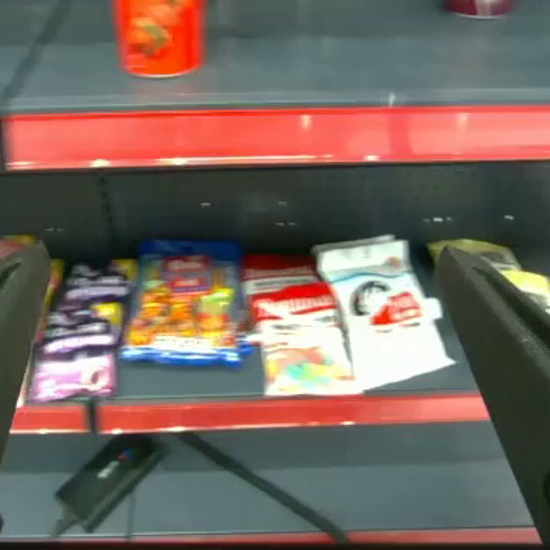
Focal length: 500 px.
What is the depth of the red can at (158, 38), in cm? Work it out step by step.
Actual size ≈ 7.1 cm
Edges: (116, 38), (202, 38)
Size in pixels = 202 - 116 = 86 px
Depth = focal length * actual size / size in pixels = 500 * 7.1 / 86 = 41.3 cm
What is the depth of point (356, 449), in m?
1.03
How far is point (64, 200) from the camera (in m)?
0.80
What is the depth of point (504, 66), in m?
0.42
